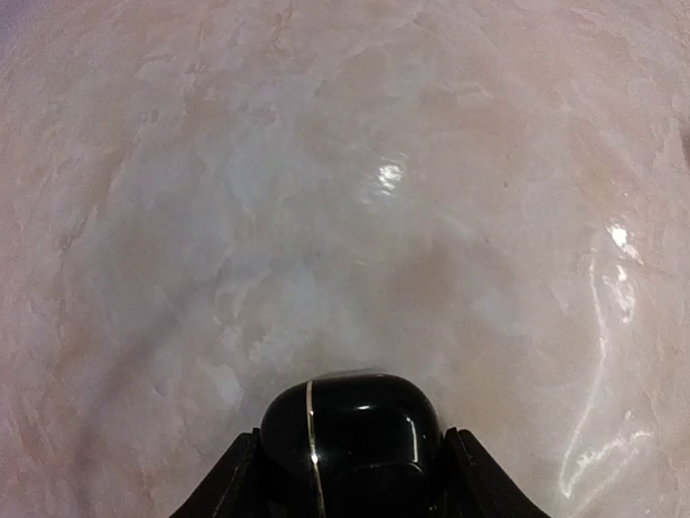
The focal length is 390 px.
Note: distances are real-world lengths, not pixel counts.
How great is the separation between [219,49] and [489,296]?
0.15 meters

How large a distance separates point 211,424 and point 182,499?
2.8cm

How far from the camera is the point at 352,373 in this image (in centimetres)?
10.6

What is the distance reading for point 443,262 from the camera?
0.11m

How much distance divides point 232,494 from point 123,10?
0.816ft

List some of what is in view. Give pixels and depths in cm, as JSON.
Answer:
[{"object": "rounded black case", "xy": [348, 424], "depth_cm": 8.0}]

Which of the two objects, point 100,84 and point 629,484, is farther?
point 100,84

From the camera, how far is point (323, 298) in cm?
11.3

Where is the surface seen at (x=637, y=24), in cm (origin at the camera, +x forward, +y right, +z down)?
(13.8, 15.2, -12.2)

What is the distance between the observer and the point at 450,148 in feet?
0.41

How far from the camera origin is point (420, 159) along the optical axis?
123 mm

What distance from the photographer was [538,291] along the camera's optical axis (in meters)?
0.11

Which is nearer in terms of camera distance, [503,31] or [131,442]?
[131,442]

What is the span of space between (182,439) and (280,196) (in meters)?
0.08

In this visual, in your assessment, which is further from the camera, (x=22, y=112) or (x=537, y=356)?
(x=22, y=112)

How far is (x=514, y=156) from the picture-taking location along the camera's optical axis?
0.12 metres

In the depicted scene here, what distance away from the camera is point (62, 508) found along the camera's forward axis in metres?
0.10

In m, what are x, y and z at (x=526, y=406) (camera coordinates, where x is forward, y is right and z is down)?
(0.098, 0.051, 0.042)
